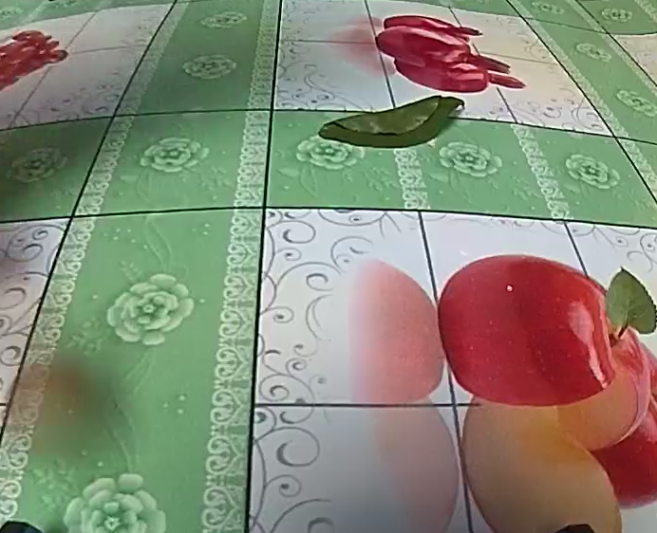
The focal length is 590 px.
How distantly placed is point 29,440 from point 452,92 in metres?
0.200

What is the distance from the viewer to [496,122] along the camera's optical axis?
0.218 m

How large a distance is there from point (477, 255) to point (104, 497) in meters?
0.116

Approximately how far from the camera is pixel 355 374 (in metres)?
0.133

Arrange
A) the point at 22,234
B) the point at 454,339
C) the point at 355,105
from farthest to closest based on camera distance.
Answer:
1. the point at 355,105
2. the point at 22,234
3. the point at 454,339

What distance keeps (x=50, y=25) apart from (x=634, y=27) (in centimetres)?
35.4

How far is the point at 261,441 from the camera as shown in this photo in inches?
4.71

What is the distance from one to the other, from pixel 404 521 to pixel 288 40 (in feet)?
0.725

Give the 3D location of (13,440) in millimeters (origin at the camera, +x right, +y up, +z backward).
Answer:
(-72, -38, -115)

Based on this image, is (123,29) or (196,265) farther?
(123,29)

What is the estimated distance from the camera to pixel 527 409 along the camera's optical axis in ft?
0.422

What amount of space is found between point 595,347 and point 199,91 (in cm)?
17.0

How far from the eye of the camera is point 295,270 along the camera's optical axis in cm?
15.5

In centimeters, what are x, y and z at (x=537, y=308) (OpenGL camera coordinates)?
(5.7, -1.0, -15.1)

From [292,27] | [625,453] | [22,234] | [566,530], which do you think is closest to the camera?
[566,530]

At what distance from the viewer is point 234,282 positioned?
0.495 feet

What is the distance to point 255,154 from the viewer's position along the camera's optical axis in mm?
192

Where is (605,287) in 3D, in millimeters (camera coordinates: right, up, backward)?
(81, -4, -159)

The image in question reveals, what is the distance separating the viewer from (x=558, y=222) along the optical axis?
178 mm

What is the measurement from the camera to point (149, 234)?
0.163 m

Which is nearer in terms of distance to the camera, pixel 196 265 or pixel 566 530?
pixel 566 530

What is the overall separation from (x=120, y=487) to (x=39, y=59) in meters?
0.230

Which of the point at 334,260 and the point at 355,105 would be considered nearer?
the point at 334,260
